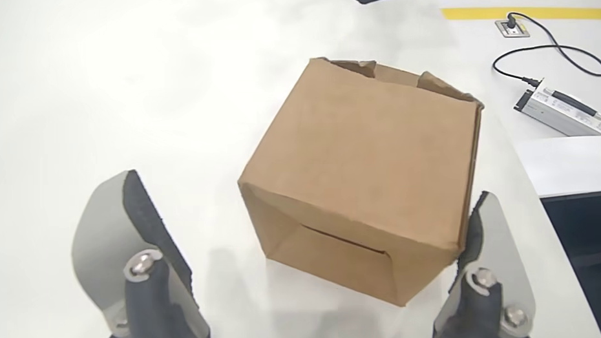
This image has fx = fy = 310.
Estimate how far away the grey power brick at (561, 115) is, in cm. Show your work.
Physical size ≈ 12.3 cm
Endpoints: (555, 129), (571, 96)
Size in the image = √((571 - 555)² + (129 - 96)²) = 37 px
Distance = focal length × physical size / size in the image = 310 × 12.3 / 37 = 103.1 cm
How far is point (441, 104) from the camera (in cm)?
12.7
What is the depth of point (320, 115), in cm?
12.4
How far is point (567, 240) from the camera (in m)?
0.506
